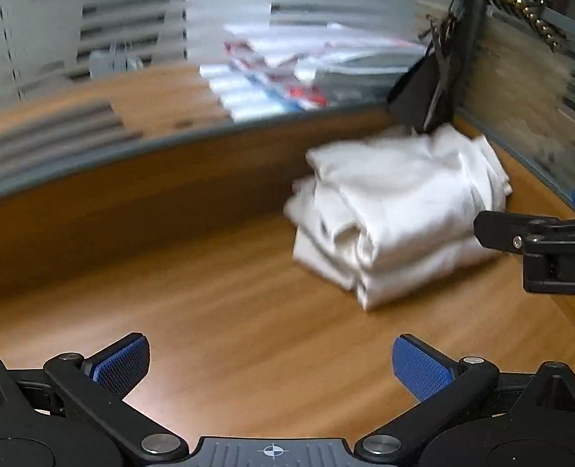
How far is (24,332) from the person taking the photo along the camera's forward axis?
0.349 meters

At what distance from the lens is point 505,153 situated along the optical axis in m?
0.430

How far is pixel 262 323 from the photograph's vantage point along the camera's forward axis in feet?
1.270

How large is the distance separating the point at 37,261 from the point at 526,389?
17.52 inches

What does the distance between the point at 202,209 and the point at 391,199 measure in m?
0.211

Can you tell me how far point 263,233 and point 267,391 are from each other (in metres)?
0.199

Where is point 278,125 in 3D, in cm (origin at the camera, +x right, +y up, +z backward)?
(-0.9, 11.6, -39.4)

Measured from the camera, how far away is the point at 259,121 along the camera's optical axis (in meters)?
0.379

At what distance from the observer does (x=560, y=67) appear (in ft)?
1.056

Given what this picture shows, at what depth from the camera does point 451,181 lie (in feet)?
1.285

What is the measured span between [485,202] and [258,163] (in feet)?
0.902

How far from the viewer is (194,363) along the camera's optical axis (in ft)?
1.146

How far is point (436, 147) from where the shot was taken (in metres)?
0.458

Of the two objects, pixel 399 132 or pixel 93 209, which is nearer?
pixel 93 209

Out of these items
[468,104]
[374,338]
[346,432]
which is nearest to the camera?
[346,432]

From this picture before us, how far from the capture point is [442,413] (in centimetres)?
6.9

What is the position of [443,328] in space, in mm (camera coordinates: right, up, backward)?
(177, -107, -392)

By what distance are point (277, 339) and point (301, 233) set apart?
0.123 m

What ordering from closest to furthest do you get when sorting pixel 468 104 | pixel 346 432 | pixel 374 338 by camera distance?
pixel 346 432, pixel 374 338, pixel 468 104

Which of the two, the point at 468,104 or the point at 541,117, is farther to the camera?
the point at 468,104

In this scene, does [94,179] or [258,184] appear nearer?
[94,179]

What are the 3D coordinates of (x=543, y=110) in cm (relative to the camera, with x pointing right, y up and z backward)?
(31.5, 15.2, -36.6)

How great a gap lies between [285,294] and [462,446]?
36.0 cm
